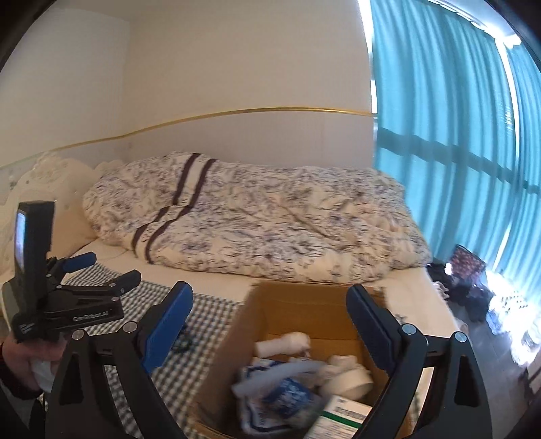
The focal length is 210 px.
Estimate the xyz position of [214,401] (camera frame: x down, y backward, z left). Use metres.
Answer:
(0.218, -0.186, 0.070)

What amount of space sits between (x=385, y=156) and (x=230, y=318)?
4.236ft

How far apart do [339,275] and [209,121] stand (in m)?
1.260

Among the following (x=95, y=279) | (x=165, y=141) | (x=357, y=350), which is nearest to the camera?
(x=357, y=350)

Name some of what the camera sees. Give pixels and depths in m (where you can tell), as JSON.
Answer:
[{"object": "green-and-white medicine box", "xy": [342, 419]}, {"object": "white bottle", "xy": [284, 341], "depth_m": 0.340}, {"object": "blue-and-white packet", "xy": [284, 395], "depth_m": 0.204}, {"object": "white roll", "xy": [348, 375], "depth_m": 0.228}, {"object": "floor", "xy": [489, 360]}]

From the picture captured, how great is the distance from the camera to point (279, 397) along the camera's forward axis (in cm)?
20.3

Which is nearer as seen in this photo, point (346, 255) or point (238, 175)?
point (346, 255)

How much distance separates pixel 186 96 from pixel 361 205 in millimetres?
1384

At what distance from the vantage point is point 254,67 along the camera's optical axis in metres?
1.054

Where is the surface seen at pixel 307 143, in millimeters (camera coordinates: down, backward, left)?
(-504, -1178, -223)

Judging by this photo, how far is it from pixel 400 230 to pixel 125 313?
834 millimetres

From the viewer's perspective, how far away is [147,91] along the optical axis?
124.3 centimetres

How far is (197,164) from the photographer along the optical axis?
101.4cm

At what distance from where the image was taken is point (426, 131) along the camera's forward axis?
984mm

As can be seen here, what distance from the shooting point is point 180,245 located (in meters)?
0.671

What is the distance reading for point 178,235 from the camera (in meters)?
0.725

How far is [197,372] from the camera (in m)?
0.313

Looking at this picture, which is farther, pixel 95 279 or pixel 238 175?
pixel 238 175
